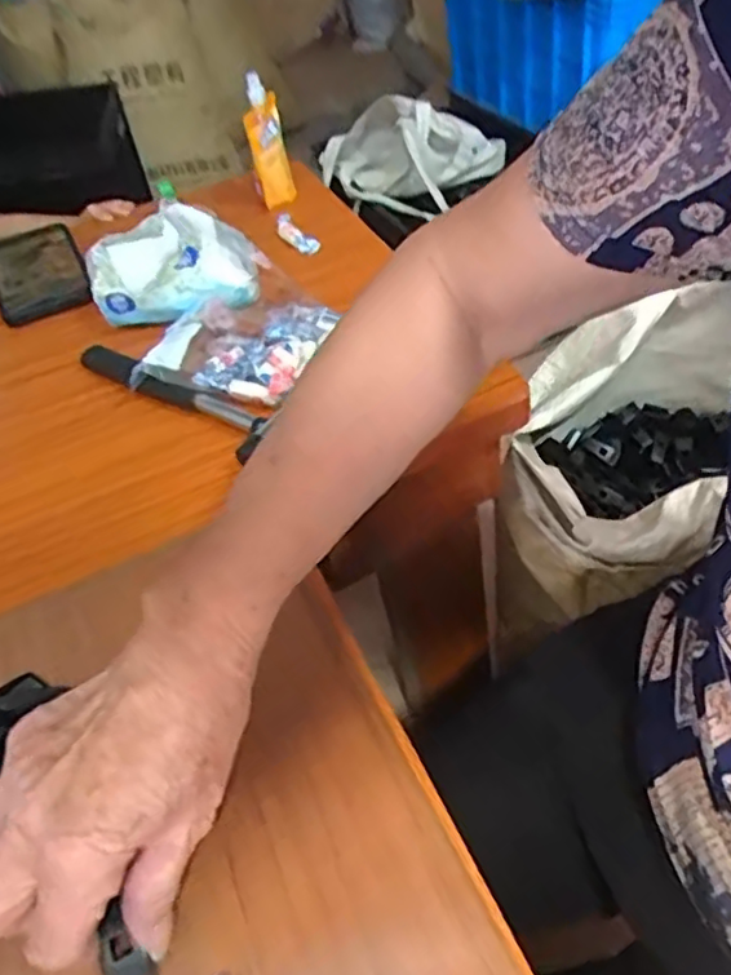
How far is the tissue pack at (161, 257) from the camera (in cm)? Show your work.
Endpoints: (85, 264), (256, 264)
True size ≈ 14.0 cm
Apparent size = 256 - 85 = 171 px
Focal length ≈ 760 px
Distance from the camera = focal length * true size / apparent size = 760 * 14.0 / 171 = 62.2 cm
